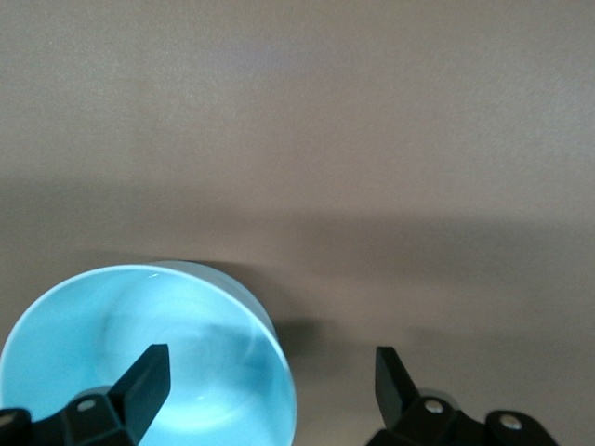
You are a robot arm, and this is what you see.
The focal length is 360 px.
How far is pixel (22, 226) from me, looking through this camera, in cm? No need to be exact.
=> Around 18cm.
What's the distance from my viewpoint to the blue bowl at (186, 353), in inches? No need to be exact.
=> 7in from the camera.
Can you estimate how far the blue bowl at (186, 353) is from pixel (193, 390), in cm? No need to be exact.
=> roughly 2cm
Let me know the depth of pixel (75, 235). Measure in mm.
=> Around 178mm.
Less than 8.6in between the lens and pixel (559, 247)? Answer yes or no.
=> Yes
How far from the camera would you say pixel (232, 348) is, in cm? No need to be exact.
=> The depth is 18cm.
